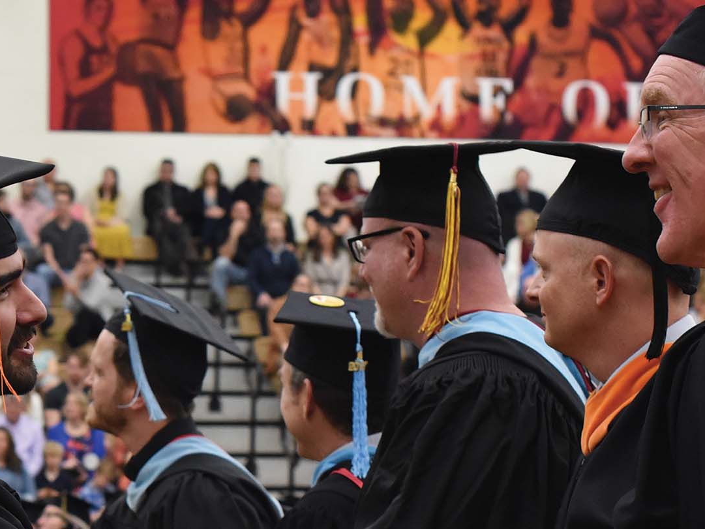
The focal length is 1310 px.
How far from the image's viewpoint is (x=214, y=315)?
16277 millimetres

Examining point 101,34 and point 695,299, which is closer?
point 695,299

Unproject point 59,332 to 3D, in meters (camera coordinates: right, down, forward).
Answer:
(-3.47, 0.80, 15.41)

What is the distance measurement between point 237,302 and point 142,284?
11.7 metres

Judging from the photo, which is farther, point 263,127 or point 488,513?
point 263,127

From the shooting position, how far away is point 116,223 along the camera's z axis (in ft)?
58.5

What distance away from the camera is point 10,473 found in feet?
38.5

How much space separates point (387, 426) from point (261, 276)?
1263 centimetres

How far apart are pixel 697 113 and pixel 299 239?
1647 cm

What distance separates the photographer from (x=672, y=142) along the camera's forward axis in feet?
7.17

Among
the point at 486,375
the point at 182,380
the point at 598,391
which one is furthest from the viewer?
the point at 182,380

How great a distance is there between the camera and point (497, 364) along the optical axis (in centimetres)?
345

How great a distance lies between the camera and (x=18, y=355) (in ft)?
9.66

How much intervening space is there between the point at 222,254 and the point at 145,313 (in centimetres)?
1235

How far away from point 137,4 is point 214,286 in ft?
16.9

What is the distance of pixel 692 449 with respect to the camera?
2.11 m

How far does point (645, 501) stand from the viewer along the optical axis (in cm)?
213

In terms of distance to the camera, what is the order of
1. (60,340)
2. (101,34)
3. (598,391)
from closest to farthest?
1. (598,391)
2. (60,340)
3. (101,34)

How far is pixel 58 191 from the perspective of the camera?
16765 mm

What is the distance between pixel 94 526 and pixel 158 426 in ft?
1.38

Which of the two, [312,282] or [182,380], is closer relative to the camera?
[182,380]

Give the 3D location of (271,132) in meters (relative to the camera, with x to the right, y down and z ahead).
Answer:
(-1.20, -1.96, 19.40)

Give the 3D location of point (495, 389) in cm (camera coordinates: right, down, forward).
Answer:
(36, 32, 335)
